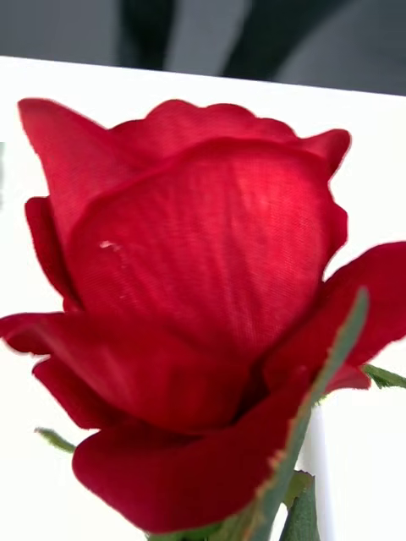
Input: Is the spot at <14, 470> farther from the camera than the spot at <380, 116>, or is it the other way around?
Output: The spot at <380, 116>, I'd say.
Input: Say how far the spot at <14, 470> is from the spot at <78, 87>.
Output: Looks like 27.3 cm.
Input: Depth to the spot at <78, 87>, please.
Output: It's about 25.0 cm away.
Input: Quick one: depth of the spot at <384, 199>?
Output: Approximately 30.8 cm.
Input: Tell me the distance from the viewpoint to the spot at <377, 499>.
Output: It's 26.9 cm away.
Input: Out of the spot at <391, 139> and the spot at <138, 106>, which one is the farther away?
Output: I'd go with the spot at <391, 139>.
